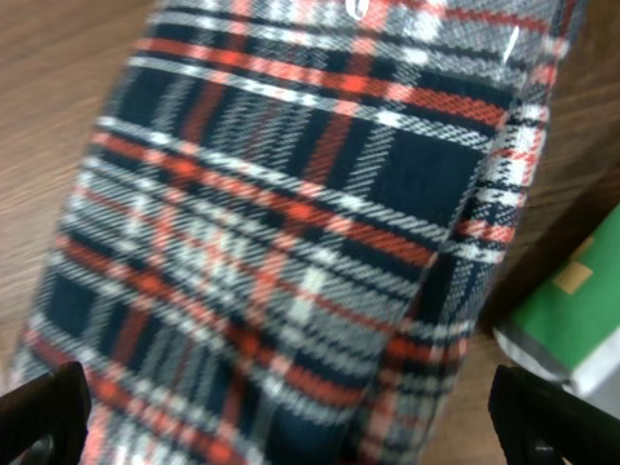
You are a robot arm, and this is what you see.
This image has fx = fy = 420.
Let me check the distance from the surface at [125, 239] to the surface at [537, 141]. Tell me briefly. Just about 120 millimetres.
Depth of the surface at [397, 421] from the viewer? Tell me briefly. Looks like 113 millimetres.
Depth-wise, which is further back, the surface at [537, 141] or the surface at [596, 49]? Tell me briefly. The surface at [596, 49].
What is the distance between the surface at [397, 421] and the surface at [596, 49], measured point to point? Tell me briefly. Straight line: 142 millimetres.
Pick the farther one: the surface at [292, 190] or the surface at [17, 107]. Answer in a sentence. It would be the surface at [17, 107].
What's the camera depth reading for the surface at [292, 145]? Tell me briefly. 110 millimetres or so.
